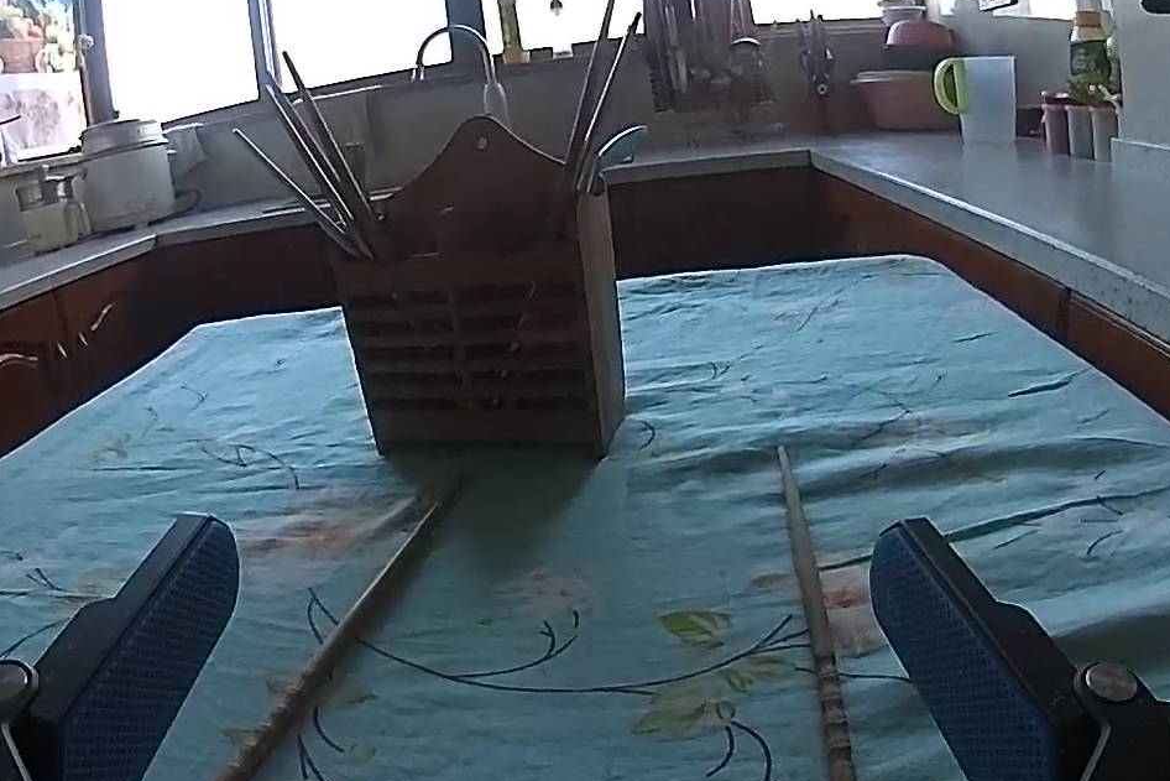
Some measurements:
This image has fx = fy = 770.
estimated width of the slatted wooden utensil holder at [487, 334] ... 154 mm
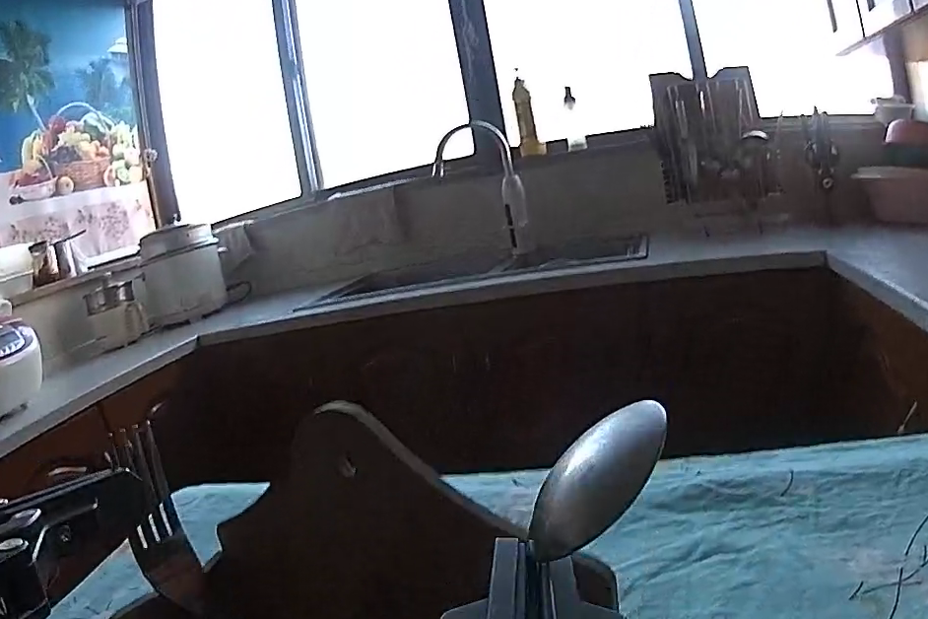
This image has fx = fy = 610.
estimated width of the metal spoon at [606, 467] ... 16 mm
